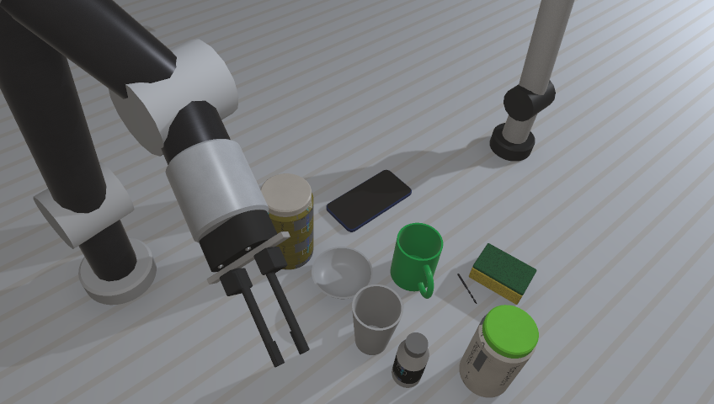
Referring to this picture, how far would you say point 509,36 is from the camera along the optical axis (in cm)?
136.8

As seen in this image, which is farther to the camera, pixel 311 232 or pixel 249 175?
pixel 311 232

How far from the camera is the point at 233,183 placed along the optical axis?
466 millimetres

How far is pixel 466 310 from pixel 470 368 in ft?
0.429

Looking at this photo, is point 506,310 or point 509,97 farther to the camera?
point 509,97

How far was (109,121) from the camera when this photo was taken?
106.8 centimetres

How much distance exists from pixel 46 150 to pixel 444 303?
1.937 ft

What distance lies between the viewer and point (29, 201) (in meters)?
0.927

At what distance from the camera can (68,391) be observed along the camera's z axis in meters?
0.724

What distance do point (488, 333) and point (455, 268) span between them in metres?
0.238

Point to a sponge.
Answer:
(502,273)

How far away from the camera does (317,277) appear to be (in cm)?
84.8

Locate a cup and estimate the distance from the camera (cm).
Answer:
(375, 314), 79.2 cm

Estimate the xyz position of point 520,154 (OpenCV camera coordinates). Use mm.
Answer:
(324, -94, 1052)

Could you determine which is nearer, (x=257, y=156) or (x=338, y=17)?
(x=257, y=156)

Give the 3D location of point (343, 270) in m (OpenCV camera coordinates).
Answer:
(-0.021, 0.113, 0.873)

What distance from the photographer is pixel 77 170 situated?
60.2 centimetres

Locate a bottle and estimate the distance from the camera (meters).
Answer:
(411, 360), 0.700 meters

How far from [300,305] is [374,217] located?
21.4 centimetres

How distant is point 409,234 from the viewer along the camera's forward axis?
0.855m

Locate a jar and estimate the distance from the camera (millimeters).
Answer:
(498, 350), 654 millimeters
